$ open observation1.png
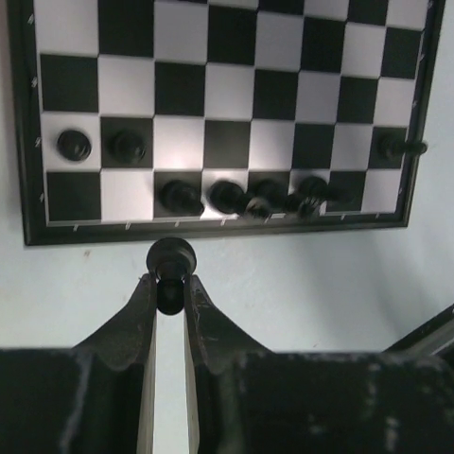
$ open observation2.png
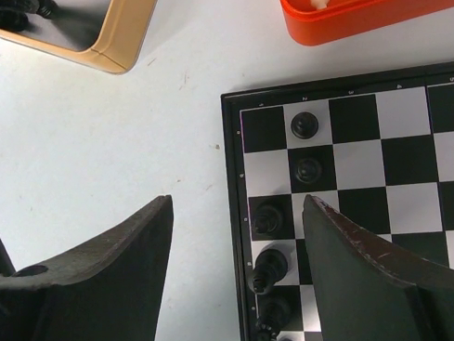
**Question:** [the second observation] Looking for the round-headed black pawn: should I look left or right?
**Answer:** right

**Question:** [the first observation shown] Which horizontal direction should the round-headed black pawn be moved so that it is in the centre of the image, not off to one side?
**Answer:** right

